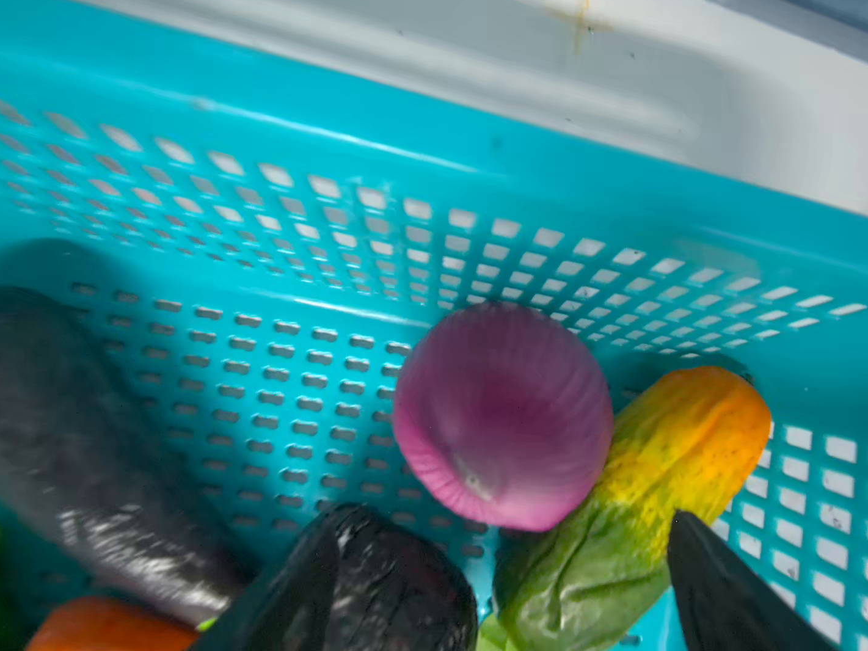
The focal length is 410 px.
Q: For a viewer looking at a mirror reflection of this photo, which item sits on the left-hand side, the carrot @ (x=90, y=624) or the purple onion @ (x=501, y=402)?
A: the purple onion
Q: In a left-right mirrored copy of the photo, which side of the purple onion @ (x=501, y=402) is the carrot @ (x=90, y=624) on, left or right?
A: right
